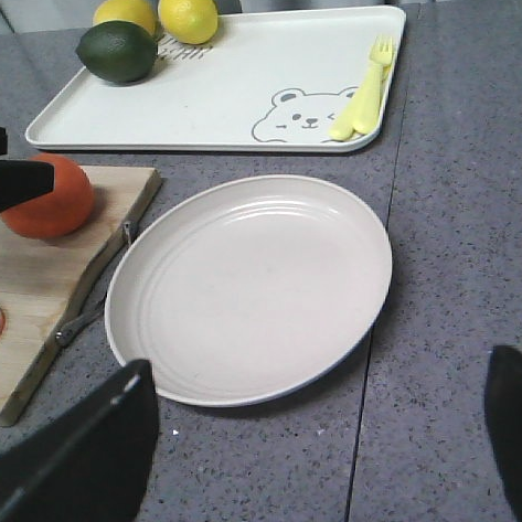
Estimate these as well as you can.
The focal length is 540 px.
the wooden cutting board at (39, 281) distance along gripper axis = 28 cm.
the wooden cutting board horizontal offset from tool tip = 21 cm to the left.
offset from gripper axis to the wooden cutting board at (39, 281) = 21 cm to the left; 10 cm down.
